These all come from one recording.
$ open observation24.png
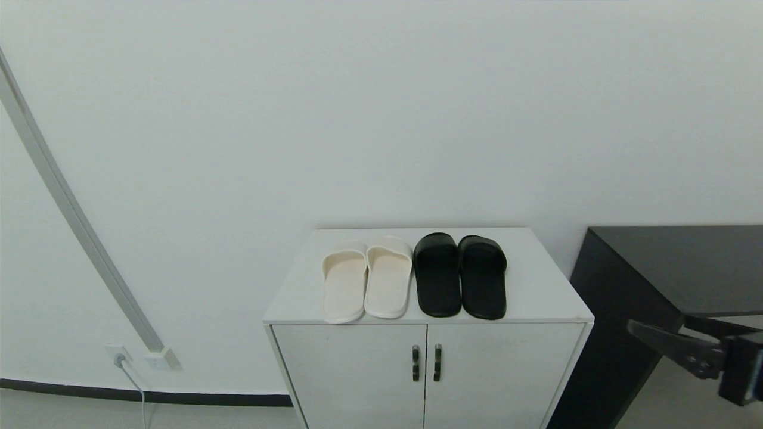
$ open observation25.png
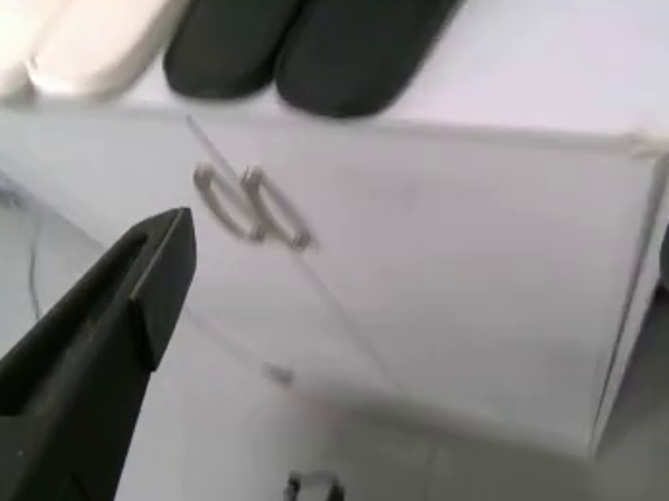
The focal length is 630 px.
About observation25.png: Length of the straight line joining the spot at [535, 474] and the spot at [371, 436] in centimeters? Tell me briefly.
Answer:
Roughly 29.3 centimetres.
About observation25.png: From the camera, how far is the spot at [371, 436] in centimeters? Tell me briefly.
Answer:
Around 112.7 centimetres.
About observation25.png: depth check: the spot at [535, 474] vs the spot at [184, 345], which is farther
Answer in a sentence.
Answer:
The spot at [184, 345] is further away.
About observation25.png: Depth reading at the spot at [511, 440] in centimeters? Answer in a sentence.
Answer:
The camera is 106.1 centimetres from the spot at [511, 440].
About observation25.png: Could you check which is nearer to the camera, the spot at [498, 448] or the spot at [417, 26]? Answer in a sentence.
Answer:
The spot at [417, 26] sits closer.
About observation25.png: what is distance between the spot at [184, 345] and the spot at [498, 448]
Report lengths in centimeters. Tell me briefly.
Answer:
About 63.4 centimetres.
